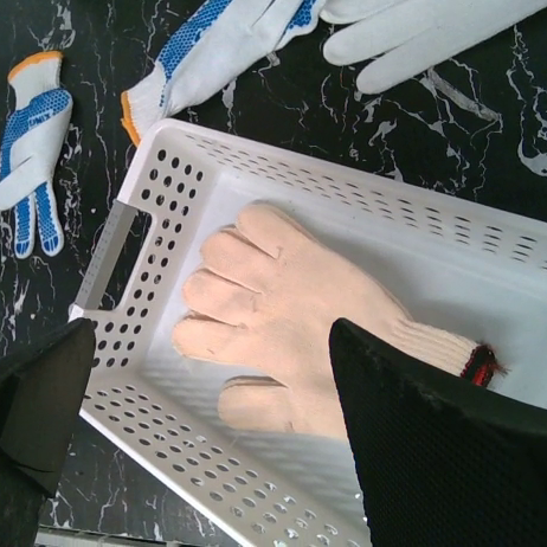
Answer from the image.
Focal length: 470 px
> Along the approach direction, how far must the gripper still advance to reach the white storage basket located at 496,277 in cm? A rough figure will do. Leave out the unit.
9
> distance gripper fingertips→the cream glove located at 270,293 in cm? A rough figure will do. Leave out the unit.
19
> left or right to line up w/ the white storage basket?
right
